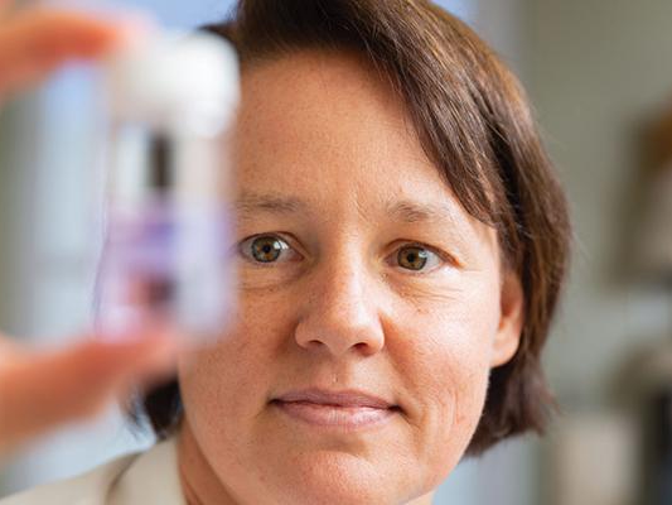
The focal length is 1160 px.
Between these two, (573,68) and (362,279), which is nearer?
(362,279)

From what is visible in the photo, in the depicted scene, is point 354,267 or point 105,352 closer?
point 105,352

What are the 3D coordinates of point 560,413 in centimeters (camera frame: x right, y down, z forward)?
(30, 22, 158)

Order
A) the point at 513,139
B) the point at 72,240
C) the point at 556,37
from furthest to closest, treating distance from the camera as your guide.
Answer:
the point at 556,37, the point at 72,240, the point at 513,139

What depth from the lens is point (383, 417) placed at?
3.49ft

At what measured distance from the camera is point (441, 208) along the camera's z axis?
111 cm

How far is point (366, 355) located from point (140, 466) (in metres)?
0.32

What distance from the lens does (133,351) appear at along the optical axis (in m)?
0.52

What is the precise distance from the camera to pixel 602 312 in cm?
394

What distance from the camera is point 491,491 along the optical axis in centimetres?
354

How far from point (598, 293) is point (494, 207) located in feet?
9.31

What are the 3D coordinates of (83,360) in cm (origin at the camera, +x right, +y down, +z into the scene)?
(-12, 5, 54)

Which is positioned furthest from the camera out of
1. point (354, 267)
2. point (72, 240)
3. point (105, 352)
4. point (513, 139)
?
point (72, 240)

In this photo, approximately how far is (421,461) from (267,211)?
0.28m

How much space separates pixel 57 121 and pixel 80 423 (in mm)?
2884

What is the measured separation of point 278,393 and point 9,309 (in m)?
2.44

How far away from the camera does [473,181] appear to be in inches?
45.2

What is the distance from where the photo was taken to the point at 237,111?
111 centimetres

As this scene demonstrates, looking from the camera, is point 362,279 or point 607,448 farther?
point 607,448

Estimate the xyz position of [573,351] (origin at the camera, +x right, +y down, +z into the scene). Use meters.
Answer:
(0.79, 0.33, 3.93)

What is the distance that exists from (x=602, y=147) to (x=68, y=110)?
1787 mm

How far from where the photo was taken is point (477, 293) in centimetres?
117

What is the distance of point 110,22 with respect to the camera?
21.5 inches
